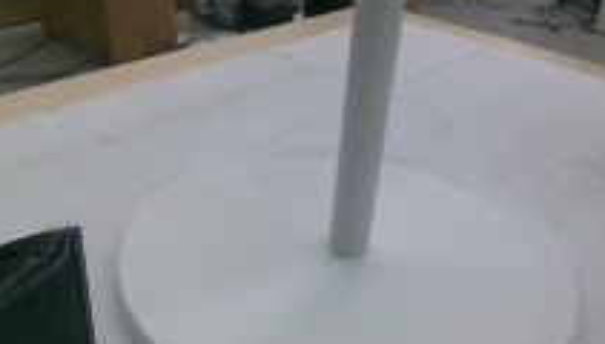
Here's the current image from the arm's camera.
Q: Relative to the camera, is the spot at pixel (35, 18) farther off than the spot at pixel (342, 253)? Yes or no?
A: yes
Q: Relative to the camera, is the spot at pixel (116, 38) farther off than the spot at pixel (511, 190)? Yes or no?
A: yes
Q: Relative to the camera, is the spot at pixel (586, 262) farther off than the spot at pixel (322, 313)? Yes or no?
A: yes
